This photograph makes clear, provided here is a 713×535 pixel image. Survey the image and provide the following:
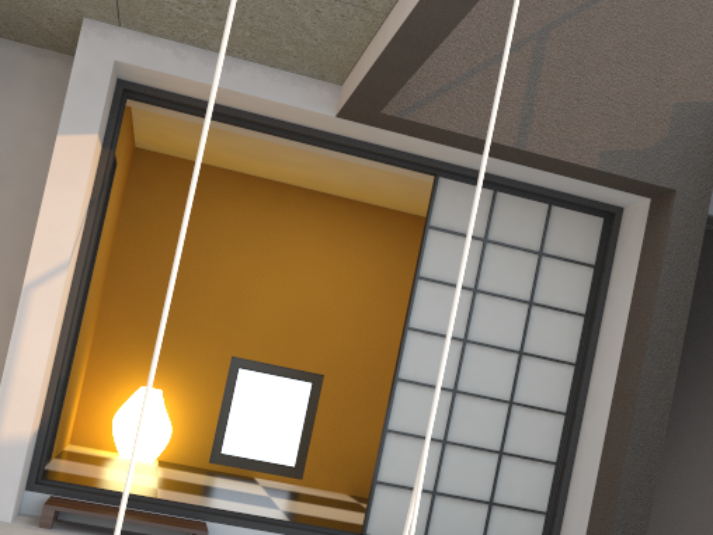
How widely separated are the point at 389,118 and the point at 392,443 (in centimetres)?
164

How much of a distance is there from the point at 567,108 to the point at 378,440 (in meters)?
3.88

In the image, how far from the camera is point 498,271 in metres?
6.29

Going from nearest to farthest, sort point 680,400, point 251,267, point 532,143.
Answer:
1. point 532,143
2. point 680,400
3. point 251,267

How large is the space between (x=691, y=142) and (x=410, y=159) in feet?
4.49

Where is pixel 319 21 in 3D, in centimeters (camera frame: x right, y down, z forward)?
(-14, -93, 485)

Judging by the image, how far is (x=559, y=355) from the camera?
6300mm

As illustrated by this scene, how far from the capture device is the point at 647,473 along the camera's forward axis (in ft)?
18.1

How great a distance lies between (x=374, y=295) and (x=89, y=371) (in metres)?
2.01

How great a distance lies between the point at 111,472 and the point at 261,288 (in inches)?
82.9

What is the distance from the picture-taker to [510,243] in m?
6.31

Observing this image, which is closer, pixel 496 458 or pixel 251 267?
pixel 496 458

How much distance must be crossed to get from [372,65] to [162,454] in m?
4.60

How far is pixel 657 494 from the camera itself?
595cm

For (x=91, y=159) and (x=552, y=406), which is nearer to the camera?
(x=91, y=159)

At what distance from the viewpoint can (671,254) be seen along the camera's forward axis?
5612 mm

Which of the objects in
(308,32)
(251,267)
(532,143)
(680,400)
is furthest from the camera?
(251,267)

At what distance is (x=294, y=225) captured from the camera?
887 cm

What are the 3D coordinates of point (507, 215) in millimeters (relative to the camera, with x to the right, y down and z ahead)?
(771, -265, 6315)

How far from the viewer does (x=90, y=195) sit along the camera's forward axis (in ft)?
19.3

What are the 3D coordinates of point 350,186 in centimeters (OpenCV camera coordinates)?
(-4, -54, 841)

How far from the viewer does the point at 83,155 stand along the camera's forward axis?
5.55 m

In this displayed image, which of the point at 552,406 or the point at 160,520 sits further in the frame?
the point at 552,406
